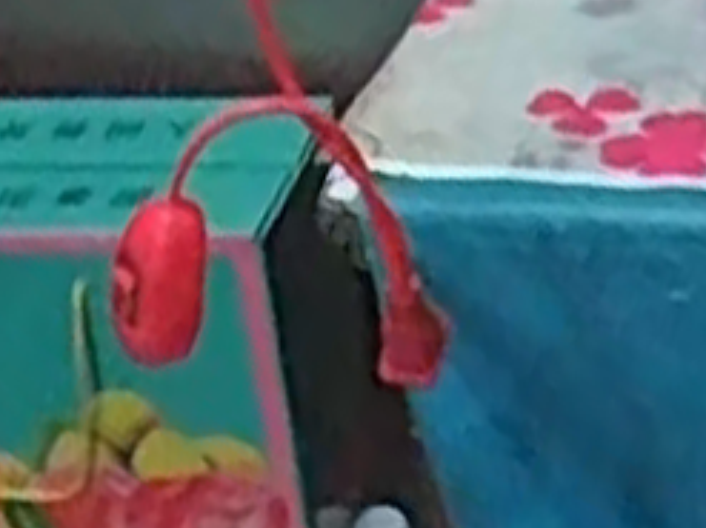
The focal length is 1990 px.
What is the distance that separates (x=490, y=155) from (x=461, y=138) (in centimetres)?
1.8

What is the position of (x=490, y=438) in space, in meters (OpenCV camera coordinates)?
(0.062, 0.079, 0.897)

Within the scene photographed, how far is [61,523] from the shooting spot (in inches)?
42.69

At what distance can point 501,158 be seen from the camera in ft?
2.814

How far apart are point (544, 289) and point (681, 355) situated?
0.211ft

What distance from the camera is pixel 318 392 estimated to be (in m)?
1.098

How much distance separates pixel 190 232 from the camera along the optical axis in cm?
58.2

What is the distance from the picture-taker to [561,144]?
0.853m

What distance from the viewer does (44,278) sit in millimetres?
1002

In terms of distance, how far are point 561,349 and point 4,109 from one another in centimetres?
39.2

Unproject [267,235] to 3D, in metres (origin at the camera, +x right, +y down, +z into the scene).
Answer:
(-0.043, -0.014, 1.004)

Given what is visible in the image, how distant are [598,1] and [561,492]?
0.812 ft

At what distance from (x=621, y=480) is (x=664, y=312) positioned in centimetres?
9.8

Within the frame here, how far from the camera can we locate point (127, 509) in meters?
1.069

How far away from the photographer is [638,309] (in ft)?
2.721

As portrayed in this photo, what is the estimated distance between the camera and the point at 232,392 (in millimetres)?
1015

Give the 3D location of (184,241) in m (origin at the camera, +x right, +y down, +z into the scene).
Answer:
(-0.049, -0.007, 0.583)

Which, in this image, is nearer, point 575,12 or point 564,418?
point 564,418

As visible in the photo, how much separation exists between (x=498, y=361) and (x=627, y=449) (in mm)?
71
